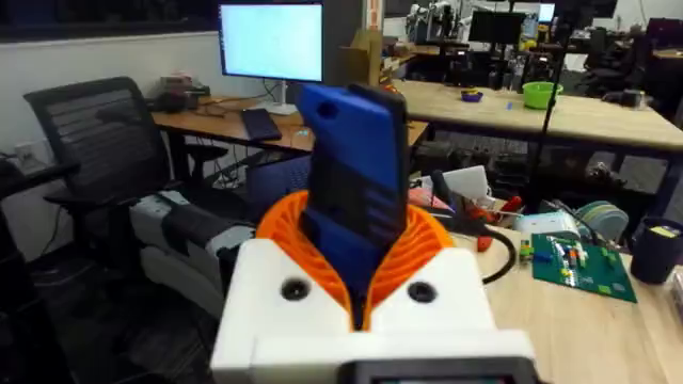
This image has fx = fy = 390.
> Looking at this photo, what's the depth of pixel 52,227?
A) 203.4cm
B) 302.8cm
A
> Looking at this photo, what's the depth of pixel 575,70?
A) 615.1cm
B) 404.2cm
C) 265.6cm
A
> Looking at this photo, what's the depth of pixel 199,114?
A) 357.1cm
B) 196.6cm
B
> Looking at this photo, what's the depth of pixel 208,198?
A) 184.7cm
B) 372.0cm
A
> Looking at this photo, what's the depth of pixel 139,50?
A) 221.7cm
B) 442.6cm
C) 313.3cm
A
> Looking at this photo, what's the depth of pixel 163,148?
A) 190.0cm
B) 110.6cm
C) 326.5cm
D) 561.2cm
A
